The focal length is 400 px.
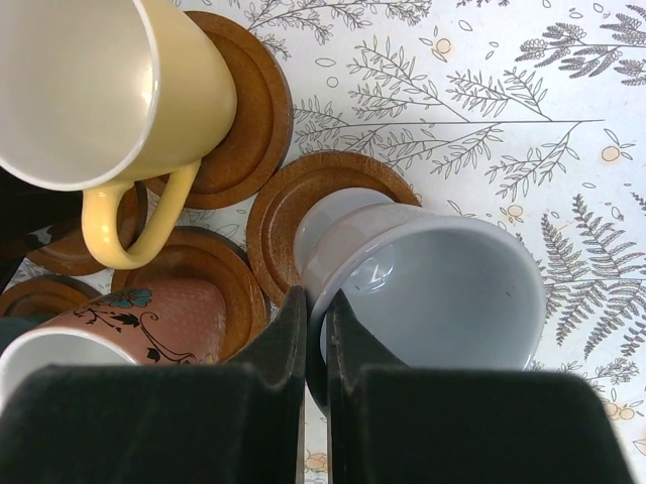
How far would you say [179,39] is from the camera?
0.458 ft

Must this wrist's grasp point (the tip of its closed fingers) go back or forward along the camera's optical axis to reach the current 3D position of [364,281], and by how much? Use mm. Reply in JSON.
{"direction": "forward", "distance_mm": 39}

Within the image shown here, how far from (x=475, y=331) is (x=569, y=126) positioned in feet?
0.433

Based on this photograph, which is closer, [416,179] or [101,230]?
[101,230]

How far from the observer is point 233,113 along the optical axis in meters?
0.214

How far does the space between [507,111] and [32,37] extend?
0.220 metres

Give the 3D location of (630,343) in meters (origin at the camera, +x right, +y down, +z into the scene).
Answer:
(0.185, 0.058, 0.236)

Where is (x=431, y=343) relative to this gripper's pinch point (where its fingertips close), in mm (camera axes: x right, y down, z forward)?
(48, 22, 20)

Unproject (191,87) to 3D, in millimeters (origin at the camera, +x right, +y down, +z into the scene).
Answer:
(-50, -60, 149)

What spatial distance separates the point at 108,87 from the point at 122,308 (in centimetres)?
10.7

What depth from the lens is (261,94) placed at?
0.722 ft

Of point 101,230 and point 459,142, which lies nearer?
point 101,230

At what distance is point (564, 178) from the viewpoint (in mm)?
218

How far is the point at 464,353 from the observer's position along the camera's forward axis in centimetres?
16.0

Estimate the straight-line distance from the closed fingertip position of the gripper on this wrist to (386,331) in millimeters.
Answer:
45

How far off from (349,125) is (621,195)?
0.155 meters

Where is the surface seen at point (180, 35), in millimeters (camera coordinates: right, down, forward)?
(-52, -76, 142)

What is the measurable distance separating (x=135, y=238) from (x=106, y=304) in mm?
88

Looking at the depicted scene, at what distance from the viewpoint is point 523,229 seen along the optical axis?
228mm

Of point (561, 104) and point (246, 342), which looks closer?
point (561, 104)

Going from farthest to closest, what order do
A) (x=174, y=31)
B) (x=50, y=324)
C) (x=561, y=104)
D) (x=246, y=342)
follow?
(x=246, y=342) > (x=561, y=104) > (x=50, y=324) > (x=174, y=31)

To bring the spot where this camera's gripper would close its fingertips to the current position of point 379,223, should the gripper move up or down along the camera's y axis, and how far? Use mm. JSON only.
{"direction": "up", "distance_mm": 27}

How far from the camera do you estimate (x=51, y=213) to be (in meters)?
0.206

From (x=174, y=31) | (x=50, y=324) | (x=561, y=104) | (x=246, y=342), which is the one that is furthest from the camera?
(x=246, y=342)

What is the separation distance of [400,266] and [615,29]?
0.163 metres

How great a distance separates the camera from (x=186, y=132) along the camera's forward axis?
6.22 inches

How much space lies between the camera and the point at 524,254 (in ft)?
0.443
